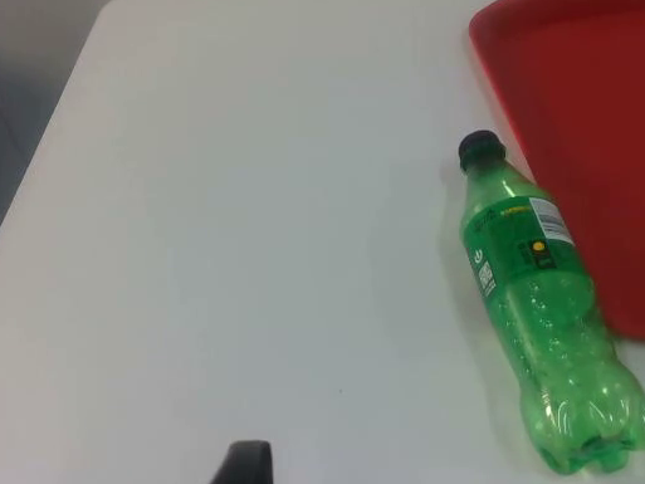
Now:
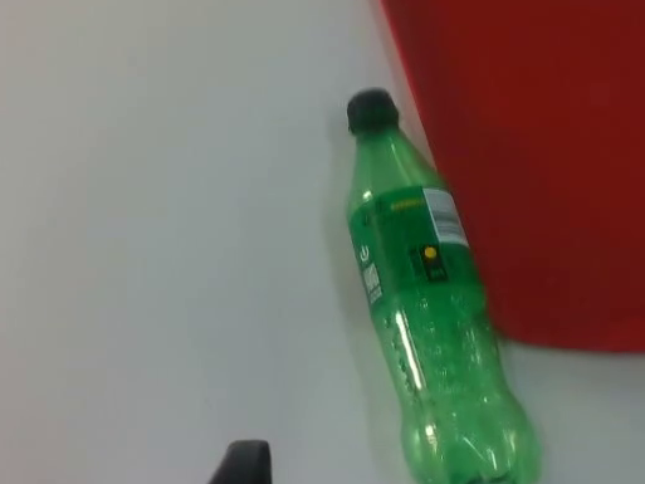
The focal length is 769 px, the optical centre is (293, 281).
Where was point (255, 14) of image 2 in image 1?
[375, 89]
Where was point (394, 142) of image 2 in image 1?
[501, 167]
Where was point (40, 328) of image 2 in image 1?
[193, 328]
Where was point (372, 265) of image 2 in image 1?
[486, 264]
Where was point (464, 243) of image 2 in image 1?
[570, 242]
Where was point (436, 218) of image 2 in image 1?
[543, 220]
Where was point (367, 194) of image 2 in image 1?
[478, 207]
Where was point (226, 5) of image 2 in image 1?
[350, 84]
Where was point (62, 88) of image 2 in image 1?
[213, 150]
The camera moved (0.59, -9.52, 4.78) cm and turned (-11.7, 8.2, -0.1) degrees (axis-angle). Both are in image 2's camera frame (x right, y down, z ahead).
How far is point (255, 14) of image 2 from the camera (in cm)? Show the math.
Same point in image 1: (375, 89)
Lens distortion: small
Corrected for the turn = (375, 89) rotated by (11.7, -8.2, 0.1) degrees = (267, -88)
Disparity in y = -88 - 14 = -102 px
Pixels from centre = -88 - 281 = -369 px
Depth = (focal length · move down - pixels from centre · move ahead) / disparity = (769 · (-9.52) - (-369) · 4.78) / (-102) = (-7320.88 - (-1763.82)) / (-102) = -5557.06 / (-102) = 54.5 cm
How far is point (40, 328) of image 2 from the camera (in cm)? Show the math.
Same point in image 1: (193, 328)
Lens distortion: small
Corrected for the turn = (193, 328) rotated by (11.7, -8.2, 0.1) degrees = (76, 169)
Disparity in y = 169 - 328 = -159 px
Pixels from centre = 169 - 281 = -112 px
Depth = (focal length · move down - pixels from centre · move ahead) / disparity = (769 · (-9.52) - (-112) · 4.78) / (-159) = (-7320.88 - (-535.36)) / (-159) = -6785.52 / (-159) = 42.7 cm
